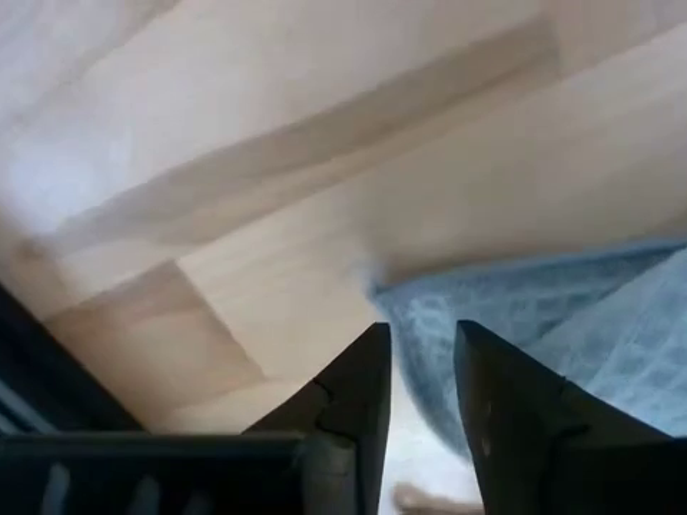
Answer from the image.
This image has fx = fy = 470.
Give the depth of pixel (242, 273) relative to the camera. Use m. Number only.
0.119

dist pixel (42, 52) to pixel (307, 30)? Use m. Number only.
0.057

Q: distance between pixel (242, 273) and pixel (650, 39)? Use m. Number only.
0.099

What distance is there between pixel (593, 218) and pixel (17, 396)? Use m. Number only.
0.156

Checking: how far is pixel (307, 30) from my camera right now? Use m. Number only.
0.089

